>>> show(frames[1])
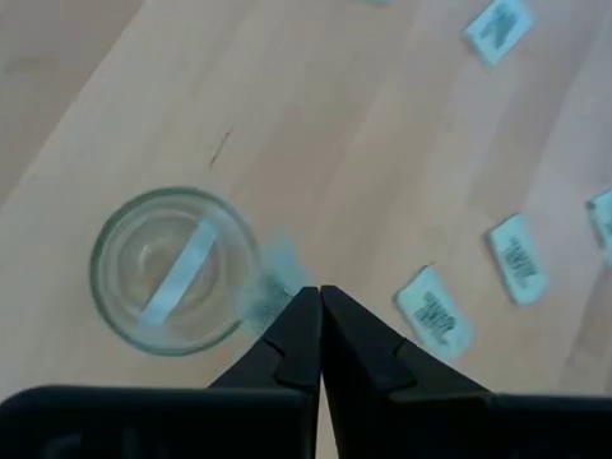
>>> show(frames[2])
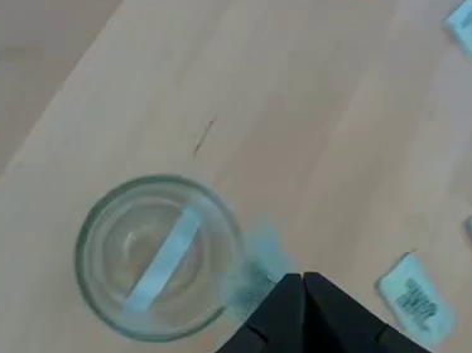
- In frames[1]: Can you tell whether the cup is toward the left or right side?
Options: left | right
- left
